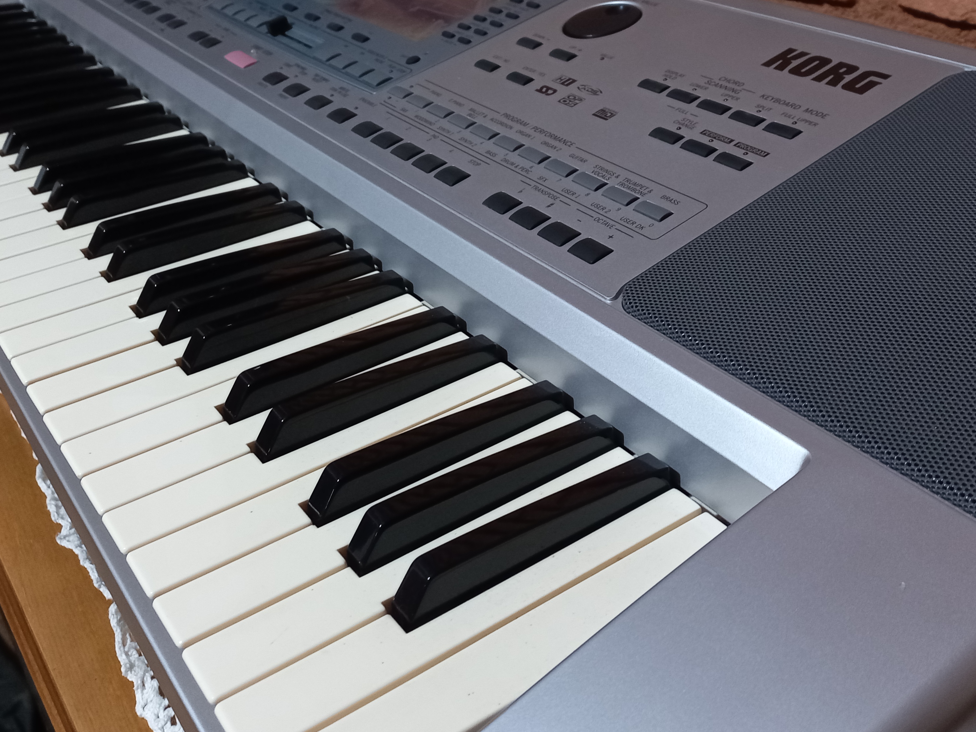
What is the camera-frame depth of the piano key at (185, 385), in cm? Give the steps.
Edge pixels: (49, 429), (414, 298)
Real span across the view ≈ 14.9 cm
Apparent span = sqrt((414 - 49)^2 + (429 - 298)^2) = 388 px
Focal length ≈ 1100 px
Distance = focal length * real span / apparent span = 1100 * 14.9 / 388 = 42.2 cm
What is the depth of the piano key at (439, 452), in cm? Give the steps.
Edge pixels: (306, 504), (559, 388)
Real span across the view ≈ 9.1 cm
Apparent span = sqrt((559 - 306)^2 + (504 - 388)^2) = 278 px
Distance = focal length * real span / apparent span = 1100 * 9.1 / 278 = 36.0 cm
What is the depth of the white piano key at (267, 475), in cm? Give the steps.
Edge pixels: (110, 534), (511, 372)
Real span across the view ≈ 14.8 cm
Apparent span = sqrt((511 - 110)^2 + (534 - 372)^2) = 432 px
Distance = focal length * real span / apparent span = 1100 * 14.8 / 432 = 37.7 cm
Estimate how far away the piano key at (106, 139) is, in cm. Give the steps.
Edge pixels: (15, 156), (177, 117)
Real span across the view ≈ 9.4 cm
Apparent span = sqrt((177 - 15)^2 + (156 - 117)^2) = 167 px
Distance = focal length * real span / apparent span = 1100 * 9.4 / 167 = 61.9 cm
